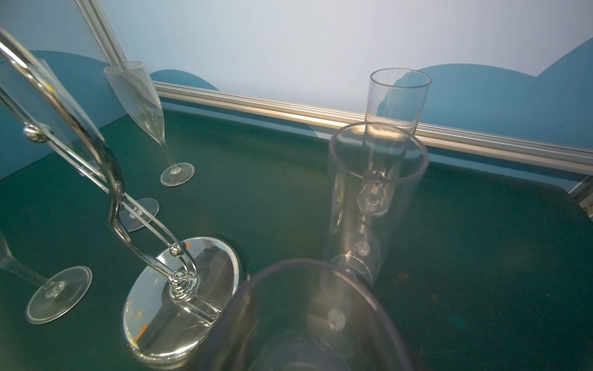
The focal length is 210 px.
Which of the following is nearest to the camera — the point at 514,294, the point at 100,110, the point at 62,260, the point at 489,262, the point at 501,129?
the point at 514,294

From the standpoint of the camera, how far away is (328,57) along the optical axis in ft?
1.446

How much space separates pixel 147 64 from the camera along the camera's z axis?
641 mm

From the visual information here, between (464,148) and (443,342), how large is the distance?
1.018 ft

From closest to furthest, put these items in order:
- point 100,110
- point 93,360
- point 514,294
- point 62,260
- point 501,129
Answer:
point 93,360 < point 514,294 < point 62,260 < point 501,129 < point 100,110

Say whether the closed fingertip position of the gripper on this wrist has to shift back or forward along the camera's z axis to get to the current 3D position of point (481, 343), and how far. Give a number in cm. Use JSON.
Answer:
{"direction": "forward", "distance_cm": 14.2}

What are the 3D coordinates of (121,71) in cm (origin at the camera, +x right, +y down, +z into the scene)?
(-26.2, -13.6, 30.7)

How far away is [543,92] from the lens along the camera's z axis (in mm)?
349

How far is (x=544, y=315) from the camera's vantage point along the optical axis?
10.00 inches

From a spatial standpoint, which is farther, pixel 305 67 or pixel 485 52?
pixel 305 67

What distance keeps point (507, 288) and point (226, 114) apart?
66.8 cm

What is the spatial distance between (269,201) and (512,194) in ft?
1.501

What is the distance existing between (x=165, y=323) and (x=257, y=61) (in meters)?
0.491

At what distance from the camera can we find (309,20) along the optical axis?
413 millimetres

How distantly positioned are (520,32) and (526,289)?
0.351 m

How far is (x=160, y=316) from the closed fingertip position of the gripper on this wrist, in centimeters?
24.9

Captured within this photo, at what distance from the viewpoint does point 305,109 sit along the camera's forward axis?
1.629 ft

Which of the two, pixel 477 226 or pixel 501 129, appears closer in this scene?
pixel 477 226

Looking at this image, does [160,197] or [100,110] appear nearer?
[160,197]

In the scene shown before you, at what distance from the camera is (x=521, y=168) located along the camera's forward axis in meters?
0.405

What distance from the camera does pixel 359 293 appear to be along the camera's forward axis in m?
0.067

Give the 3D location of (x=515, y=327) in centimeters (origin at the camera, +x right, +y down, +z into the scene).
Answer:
(25.7, 17.6, 24.6)

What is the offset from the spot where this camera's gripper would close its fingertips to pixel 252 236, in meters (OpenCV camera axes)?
(-0.074, 0.052, 0.247)

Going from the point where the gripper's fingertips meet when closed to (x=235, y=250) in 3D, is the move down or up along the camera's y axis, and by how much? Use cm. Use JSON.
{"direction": "down", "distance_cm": 6.8}

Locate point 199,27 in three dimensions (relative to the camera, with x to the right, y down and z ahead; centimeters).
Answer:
(-24.0, -32.3, 50.5)

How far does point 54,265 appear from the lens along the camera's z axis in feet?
1.035

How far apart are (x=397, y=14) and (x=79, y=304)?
0.630 meters
